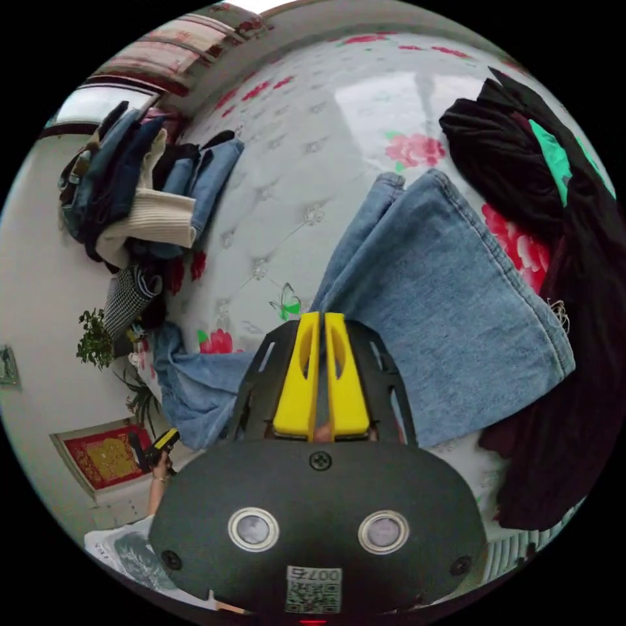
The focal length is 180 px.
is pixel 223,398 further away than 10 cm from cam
yes
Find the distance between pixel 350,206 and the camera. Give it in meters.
0.217 m
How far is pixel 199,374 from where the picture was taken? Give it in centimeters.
36.0 cm
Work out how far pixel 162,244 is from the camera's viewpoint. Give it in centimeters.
30.3 cm
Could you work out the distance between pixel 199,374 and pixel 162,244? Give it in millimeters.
306 mm
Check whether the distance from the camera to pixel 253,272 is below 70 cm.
yes
